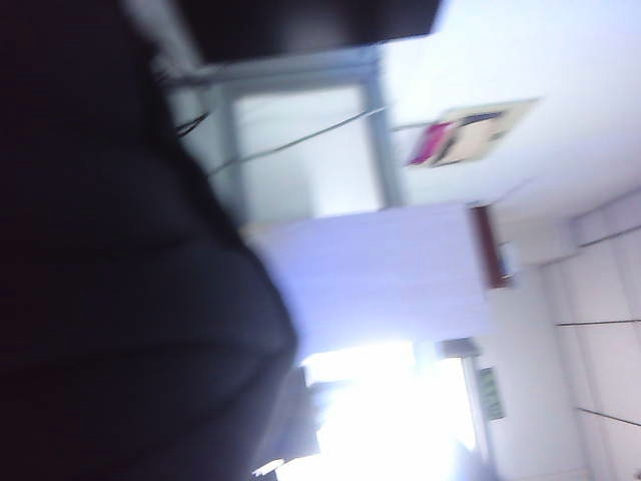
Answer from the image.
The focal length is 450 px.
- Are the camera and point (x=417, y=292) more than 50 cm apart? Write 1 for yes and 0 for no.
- 1
